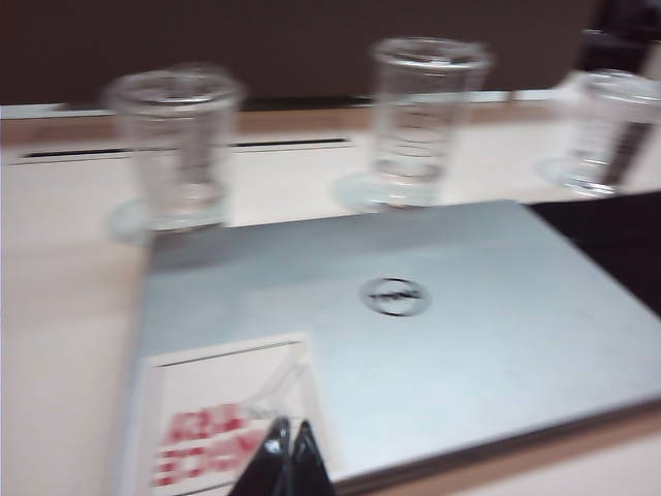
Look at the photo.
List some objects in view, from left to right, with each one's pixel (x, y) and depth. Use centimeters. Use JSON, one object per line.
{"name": "clear drinking glass", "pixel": [177, 122], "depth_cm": 32.5}
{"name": "clear drinking glass", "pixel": [425, 86], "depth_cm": 36.6}
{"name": "silver laptop", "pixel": [437, 336], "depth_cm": 28.9}
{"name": "clear drinking glass", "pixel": [622, 109], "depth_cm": 45.5}

